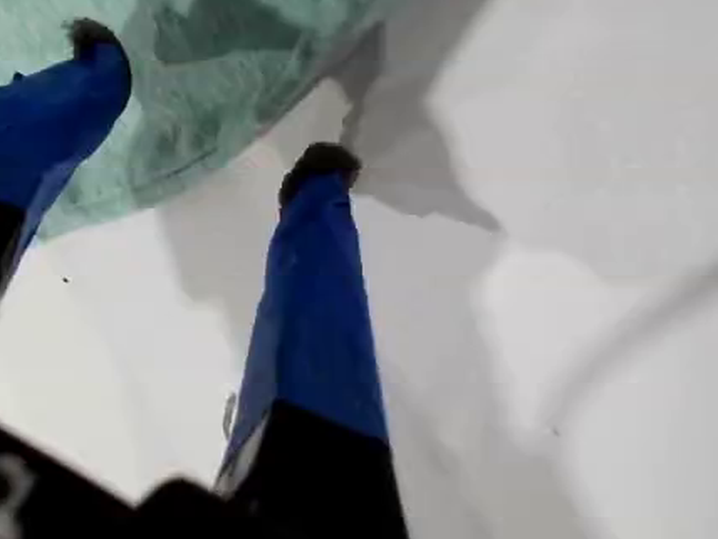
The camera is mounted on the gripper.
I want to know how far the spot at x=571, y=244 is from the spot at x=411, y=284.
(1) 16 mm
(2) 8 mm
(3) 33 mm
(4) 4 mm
3
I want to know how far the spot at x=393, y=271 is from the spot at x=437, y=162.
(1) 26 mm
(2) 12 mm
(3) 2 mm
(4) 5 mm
1
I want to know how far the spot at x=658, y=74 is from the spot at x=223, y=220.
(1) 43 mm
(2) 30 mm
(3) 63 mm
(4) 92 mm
4
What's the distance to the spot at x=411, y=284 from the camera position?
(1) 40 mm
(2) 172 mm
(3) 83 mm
2
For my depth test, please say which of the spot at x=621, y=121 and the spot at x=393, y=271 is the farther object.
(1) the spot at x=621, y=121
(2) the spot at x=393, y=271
2
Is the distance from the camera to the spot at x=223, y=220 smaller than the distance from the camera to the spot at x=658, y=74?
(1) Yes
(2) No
2
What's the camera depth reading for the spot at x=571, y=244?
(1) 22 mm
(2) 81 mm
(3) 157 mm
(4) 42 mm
3
